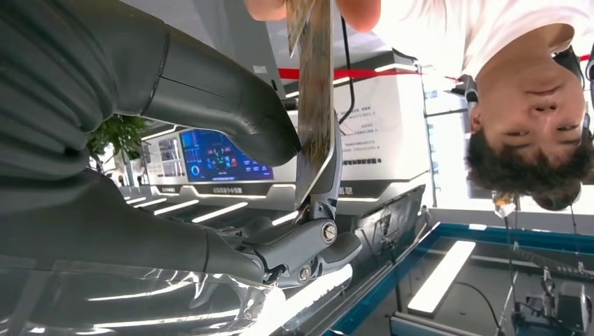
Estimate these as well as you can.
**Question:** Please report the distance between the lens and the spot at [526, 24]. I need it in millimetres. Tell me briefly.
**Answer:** From where the picture was taken, the spot at [526, 24] is about 589 mm away.

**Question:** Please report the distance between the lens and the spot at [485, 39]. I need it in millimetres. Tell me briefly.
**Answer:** From where the picture was taken, the spot at [485, 39] is about 615 mm away.

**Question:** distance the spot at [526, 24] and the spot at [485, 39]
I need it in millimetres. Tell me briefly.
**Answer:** As the crow flies, the spot at [526, 24] to the spot at [485, 39] is 69 mm.

